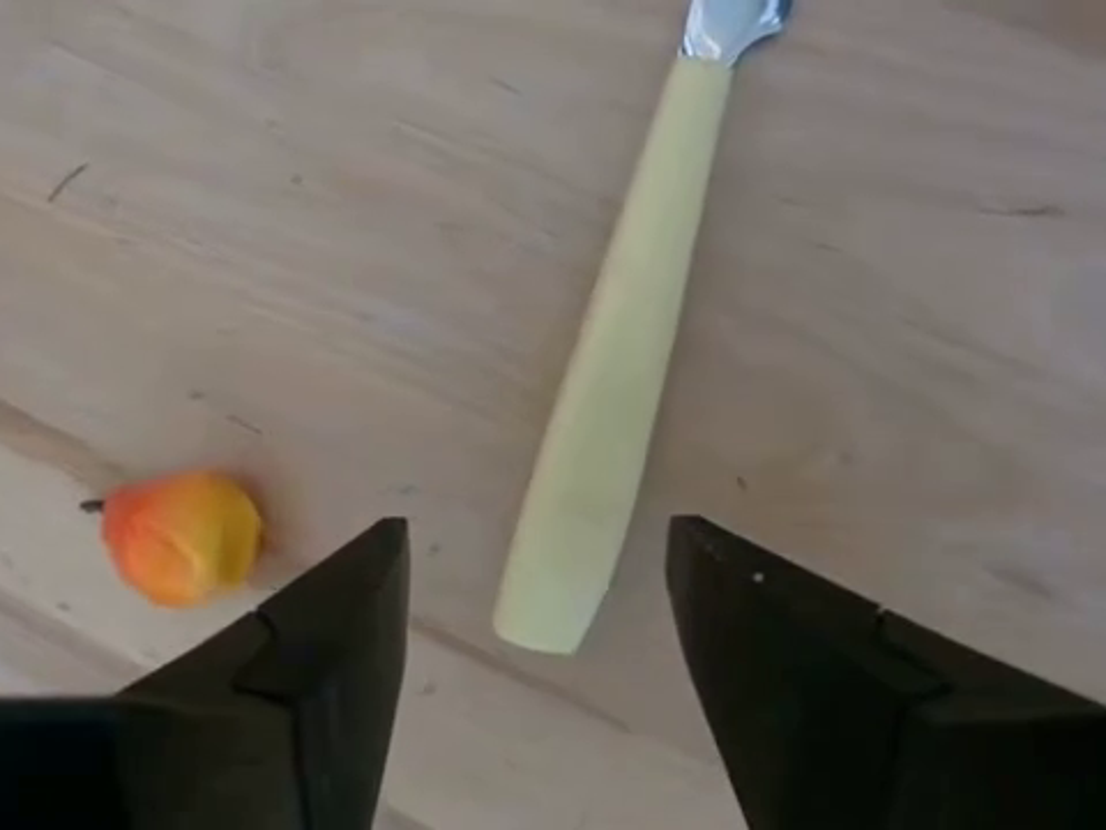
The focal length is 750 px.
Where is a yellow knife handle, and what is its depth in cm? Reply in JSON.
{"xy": [611, 416], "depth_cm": 13.4}
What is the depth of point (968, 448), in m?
0.12
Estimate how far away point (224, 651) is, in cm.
6.6
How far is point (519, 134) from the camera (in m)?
0.13
